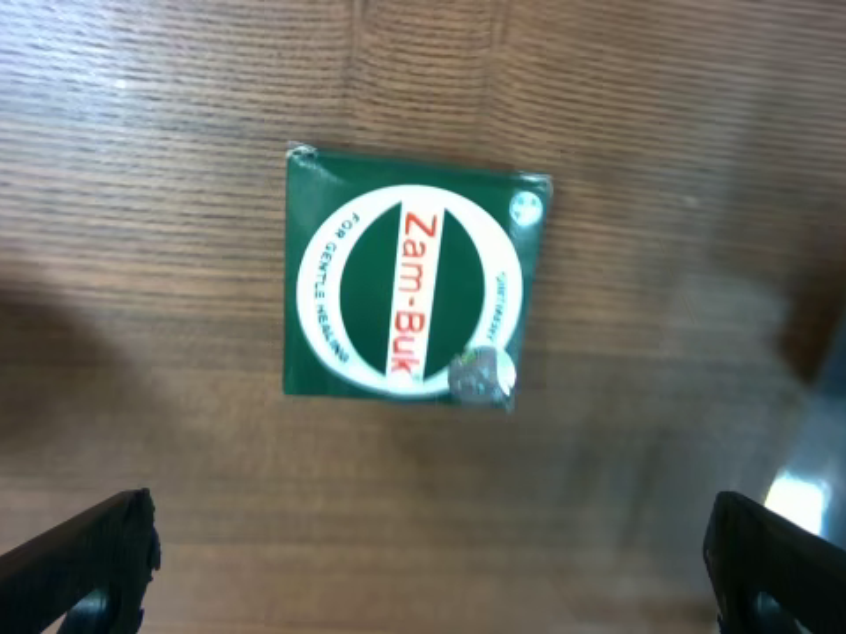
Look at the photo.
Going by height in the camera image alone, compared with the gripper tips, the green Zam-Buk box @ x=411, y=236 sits higher.
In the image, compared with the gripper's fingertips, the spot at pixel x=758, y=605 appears lower.
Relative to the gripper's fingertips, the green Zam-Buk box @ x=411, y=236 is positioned 0.5 centimetres left, 2.9 centimetres up and 6.3 centimetres forward.
